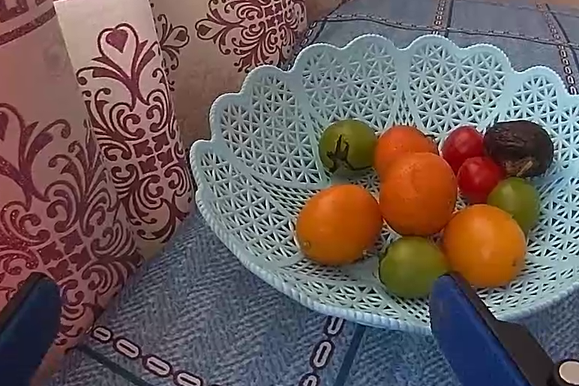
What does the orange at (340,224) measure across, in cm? I'd estimate 4.2 centimeters.
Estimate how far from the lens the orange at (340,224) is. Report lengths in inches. Estimated at 8.0 inches.
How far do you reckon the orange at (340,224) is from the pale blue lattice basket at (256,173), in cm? I get 6.3 centimeters.
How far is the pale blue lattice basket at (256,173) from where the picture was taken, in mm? Roughly 251 millimeters from the viewpoint.
